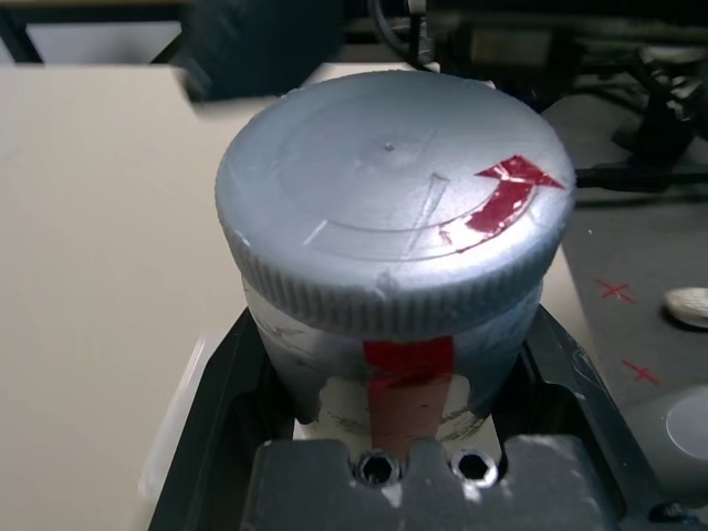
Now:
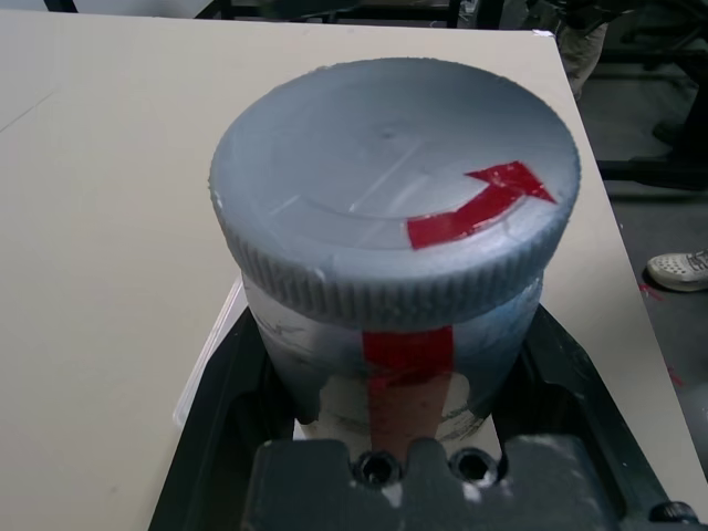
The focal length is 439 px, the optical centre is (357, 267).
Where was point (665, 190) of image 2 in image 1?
[628, 194]
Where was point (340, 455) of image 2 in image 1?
on the gripper
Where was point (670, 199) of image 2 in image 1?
[634, 202]
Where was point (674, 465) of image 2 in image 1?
hidden
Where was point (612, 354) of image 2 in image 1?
hidden
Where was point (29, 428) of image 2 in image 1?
out of view
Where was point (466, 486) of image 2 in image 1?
on the gripper
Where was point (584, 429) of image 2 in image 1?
on the gripper
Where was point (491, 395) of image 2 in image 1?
on the gripper
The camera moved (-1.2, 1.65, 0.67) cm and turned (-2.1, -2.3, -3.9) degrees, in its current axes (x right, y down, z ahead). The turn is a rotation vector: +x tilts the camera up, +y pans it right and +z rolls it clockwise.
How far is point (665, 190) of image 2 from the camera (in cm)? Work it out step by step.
Same point in image 1: (628, 194)
Lens distortion: small
Without the rotation = (628, 194) rotated by (2.1, 2.3, 3.9) degrees = (660, 195)
Disparity in x = 660 − 665 = -5 px, too small to triangulate
Depth ≈ 151.4 cm
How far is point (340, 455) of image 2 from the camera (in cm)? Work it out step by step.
Same point in image 1: it moves with the camera, so can't triangulate
Depth ≈ 6.2 cm
